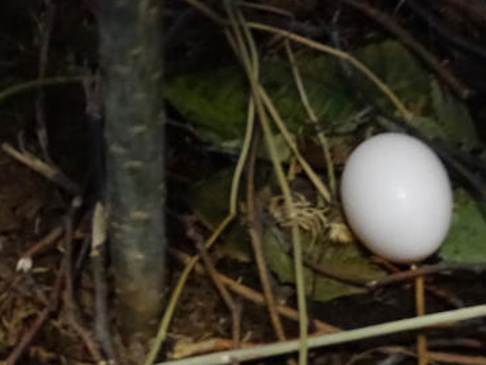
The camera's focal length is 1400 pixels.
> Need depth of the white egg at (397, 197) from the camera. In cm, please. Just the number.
38.1
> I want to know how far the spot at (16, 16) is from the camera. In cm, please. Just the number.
43.1
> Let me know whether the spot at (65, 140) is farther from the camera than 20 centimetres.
yes
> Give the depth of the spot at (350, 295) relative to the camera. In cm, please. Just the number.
40.1
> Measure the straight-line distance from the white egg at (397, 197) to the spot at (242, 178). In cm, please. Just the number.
5.1
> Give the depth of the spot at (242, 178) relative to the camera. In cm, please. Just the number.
40.7
